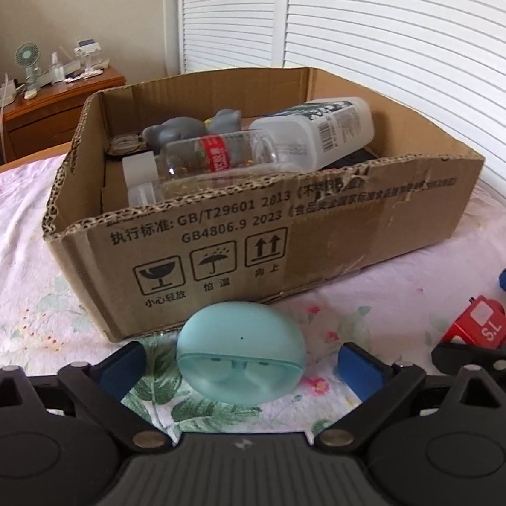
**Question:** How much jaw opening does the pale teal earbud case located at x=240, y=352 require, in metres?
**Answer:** Roughly 0.055 metres

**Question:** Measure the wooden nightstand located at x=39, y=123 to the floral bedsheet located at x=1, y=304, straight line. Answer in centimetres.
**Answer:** Roughly 92.8 centimetres

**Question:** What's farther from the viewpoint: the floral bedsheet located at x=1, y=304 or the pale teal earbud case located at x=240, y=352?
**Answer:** The floral bedsheet

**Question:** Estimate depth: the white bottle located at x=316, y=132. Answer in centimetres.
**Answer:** Roughly 18.9 centimetres

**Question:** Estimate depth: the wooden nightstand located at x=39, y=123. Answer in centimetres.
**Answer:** Roughly 78.5 centimetres

